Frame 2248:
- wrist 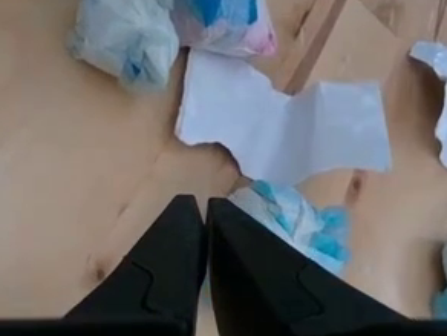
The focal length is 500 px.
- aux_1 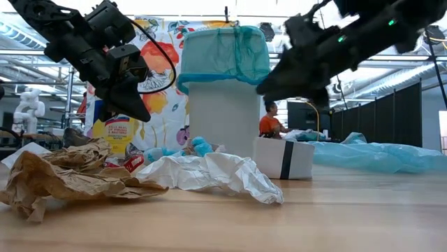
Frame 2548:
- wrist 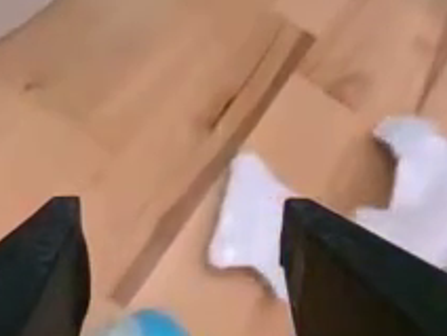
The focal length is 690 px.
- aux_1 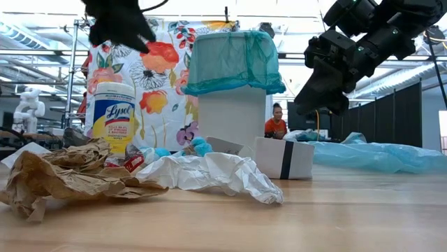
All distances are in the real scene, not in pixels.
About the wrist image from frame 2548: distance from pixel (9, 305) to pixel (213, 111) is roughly 11.7 in
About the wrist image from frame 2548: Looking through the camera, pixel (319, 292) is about 3.7 in away.
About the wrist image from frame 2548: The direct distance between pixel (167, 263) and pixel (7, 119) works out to 4.0 in.
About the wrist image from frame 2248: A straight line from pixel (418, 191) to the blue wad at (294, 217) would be 4.9 in long.
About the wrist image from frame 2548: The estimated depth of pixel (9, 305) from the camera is 2.7 in.
